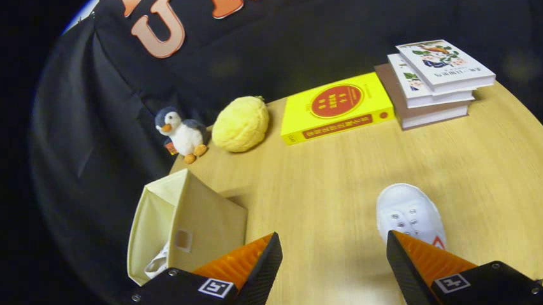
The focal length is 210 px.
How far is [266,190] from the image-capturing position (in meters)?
0.440

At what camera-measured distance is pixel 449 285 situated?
4.4 cm

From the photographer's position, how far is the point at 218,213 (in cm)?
34.7

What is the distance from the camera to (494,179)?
17.7 cm

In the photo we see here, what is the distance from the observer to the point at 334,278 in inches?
9.45

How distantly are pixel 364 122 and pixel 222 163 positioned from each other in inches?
16.11

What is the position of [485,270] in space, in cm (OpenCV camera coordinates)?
(8.8, 6.5, 4.0)

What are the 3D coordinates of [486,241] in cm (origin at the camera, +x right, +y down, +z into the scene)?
(26.5, 14.4, 13.7)

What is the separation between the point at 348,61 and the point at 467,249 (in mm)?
646

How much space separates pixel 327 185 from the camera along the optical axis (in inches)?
14.31

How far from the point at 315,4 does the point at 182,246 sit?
2.316 feet

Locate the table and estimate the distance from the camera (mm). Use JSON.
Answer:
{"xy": [490, 169], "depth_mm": 192}

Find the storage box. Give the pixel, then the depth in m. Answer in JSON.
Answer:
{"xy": [187, 223], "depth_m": 0.285}

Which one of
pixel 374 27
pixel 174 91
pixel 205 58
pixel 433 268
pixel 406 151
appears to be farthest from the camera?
pixel 174 91

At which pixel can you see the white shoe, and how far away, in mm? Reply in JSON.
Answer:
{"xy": [409, 215], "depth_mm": 206}

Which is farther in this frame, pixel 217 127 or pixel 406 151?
pixel 217 127

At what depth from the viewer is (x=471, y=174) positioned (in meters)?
0.212

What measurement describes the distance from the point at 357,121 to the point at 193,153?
547mm

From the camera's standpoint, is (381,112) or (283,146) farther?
(283,146)

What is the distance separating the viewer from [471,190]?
0.197 m
